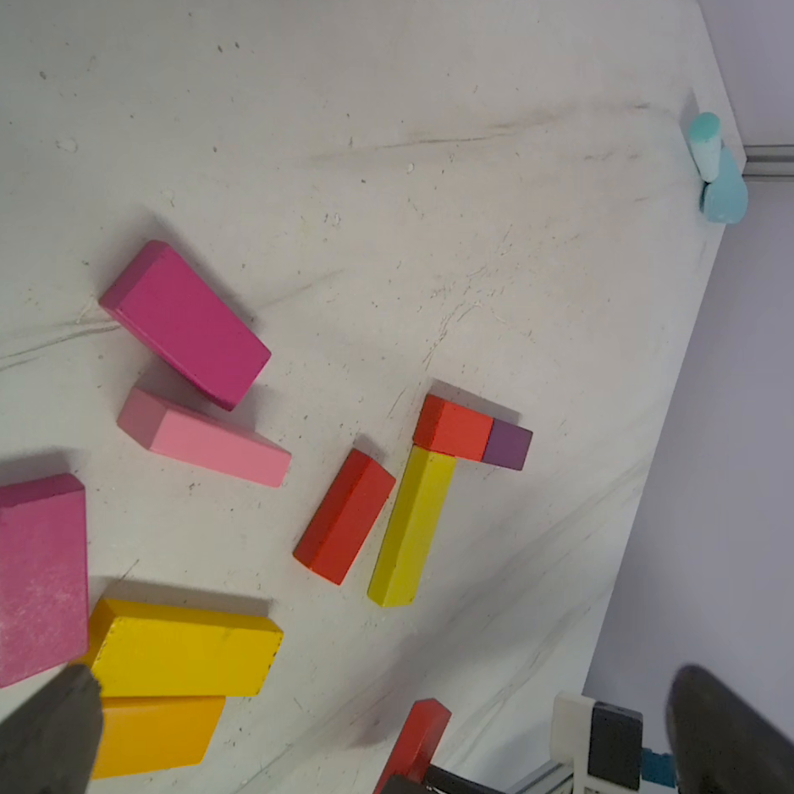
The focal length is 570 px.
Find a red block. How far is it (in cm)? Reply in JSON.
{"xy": [344, 521], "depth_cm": 29.1}
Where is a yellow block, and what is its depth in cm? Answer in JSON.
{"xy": [429, 471], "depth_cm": 33.7}
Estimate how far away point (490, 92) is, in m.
0.322
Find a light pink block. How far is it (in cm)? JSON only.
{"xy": [163, 426], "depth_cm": 19.2}
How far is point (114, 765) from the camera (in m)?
0.223
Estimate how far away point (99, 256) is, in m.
0.193
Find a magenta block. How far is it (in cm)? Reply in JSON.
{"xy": [28, 517], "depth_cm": 18.1}
